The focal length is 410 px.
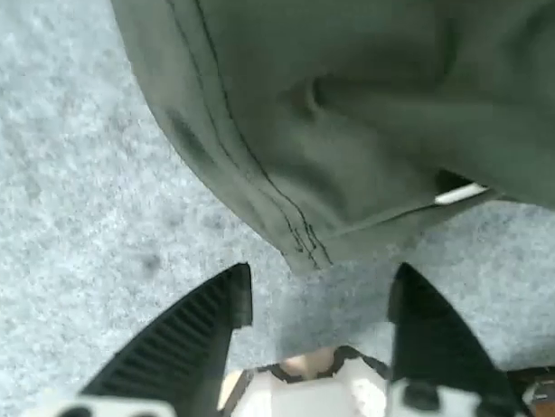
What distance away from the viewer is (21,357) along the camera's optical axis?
227 mm

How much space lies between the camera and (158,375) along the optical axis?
0.284 feet

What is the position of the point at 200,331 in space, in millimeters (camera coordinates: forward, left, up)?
(101, 19, -31)

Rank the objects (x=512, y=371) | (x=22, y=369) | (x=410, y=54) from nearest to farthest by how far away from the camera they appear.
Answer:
(x=410, y=54)
(x=22, y=369)
(x=512, y=371)

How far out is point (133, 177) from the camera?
0.17 m

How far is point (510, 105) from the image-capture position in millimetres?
151

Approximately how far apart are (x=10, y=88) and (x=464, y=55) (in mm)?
163

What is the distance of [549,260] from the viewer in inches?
8.36

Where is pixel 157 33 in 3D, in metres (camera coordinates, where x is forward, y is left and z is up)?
(0.139, 0.041, 0.060)

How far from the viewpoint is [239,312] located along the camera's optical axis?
0.401 feet

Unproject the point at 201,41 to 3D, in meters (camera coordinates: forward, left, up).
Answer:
(0.143, 0.027, 0.059)

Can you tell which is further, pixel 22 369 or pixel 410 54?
pixel 22 369

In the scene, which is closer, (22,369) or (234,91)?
(234,91)

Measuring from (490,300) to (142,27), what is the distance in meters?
0.22

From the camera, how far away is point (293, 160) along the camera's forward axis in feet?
0.51

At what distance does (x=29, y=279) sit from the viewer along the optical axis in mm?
197

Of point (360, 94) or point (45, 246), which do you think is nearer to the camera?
point (360, 94)

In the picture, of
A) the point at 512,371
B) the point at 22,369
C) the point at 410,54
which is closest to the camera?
the point at 410,54

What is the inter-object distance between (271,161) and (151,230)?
6.8 cm

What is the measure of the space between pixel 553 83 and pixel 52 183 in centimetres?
19.8

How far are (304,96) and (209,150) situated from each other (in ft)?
0.14

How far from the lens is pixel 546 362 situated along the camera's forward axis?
262 mm

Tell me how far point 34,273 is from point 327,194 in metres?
0.14
